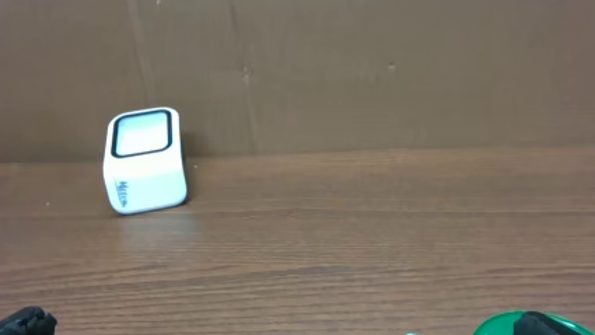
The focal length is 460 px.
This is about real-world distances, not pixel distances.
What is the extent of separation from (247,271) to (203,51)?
1.070ft

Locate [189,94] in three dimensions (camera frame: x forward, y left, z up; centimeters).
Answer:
(63.8, 15.2, 10.2)

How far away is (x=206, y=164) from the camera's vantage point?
0.640m

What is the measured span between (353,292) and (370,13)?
1.129 ft

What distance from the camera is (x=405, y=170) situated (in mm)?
562

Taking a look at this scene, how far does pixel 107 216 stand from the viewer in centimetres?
53.2

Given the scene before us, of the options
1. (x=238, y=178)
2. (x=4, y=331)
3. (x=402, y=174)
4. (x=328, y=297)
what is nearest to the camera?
(x=4, y=331)

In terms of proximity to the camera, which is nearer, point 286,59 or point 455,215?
point 455,215

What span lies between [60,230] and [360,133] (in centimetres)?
39.0

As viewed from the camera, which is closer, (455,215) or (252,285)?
(252,285)

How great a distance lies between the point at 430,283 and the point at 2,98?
680mm

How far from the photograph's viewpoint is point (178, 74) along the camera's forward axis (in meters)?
0.628

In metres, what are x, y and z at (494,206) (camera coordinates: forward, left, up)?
(0.465, -0.202, -0.040)

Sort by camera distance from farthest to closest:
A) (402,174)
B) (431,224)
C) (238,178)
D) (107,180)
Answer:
(238,178), (402,174), (107,180), (431,224)

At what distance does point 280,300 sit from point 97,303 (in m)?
0.161

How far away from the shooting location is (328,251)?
0.426 meters

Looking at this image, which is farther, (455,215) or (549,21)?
(549,21)

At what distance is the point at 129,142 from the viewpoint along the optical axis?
1.777ft

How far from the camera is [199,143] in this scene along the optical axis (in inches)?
26.36

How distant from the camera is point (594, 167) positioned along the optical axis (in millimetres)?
516

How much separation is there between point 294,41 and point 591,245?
39.4 centimetres

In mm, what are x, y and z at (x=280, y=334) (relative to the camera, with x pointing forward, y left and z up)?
(339, 13, -124)

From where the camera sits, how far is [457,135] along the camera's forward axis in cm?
60.1
